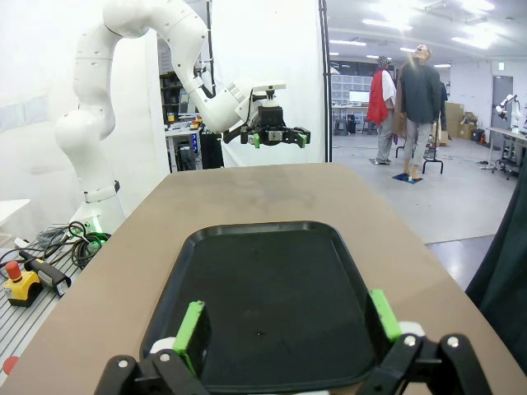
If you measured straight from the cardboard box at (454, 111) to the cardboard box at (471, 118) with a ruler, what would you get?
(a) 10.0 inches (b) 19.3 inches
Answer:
b
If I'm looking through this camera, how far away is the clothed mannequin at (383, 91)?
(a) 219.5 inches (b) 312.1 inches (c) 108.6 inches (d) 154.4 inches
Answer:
d
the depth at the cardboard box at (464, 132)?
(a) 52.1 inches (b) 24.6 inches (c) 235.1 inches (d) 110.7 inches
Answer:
c
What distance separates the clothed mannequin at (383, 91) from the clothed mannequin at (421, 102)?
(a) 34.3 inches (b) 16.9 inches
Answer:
a
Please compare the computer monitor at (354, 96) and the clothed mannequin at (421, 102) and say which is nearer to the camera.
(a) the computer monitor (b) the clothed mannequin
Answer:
b
